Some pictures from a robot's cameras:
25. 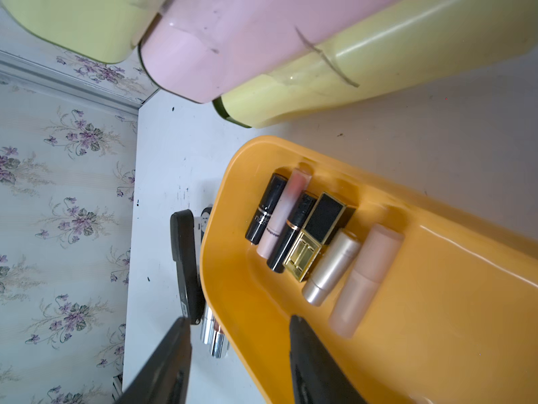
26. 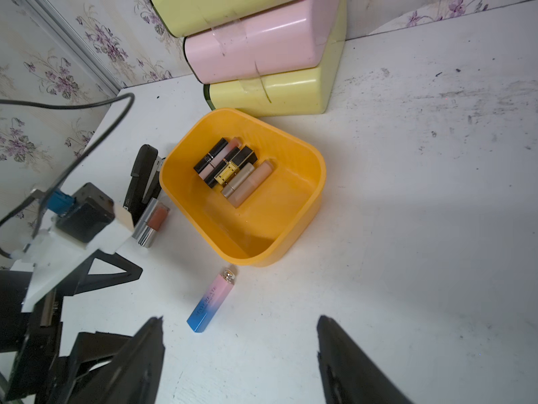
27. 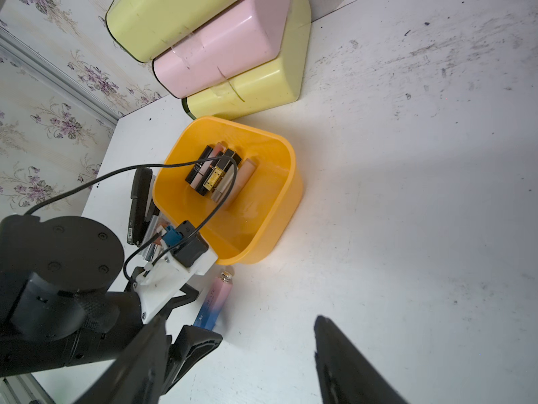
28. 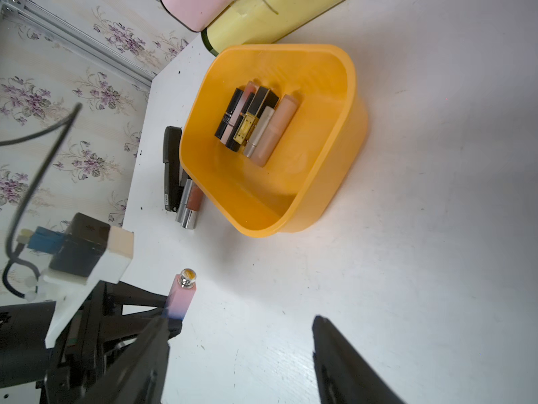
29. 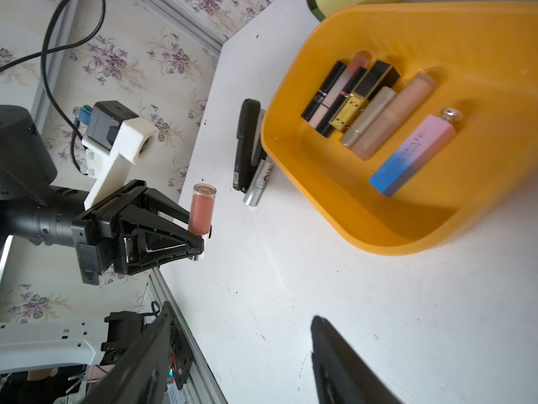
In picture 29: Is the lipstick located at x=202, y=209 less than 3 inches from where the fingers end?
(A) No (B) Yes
(A)
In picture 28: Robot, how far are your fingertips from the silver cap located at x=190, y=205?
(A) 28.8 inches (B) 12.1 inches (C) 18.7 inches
(B)
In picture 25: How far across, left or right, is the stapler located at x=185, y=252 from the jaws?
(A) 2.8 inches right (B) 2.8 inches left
(B)
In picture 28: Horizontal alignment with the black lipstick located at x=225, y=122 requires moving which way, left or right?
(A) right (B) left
(B)
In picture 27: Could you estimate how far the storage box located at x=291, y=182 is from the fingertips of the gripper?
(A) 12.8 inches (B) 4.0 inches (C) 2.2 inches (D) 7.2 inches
(D)
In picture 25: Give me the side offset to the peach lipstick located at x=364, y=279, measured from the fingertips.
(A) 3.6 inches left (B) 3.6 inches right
(B)
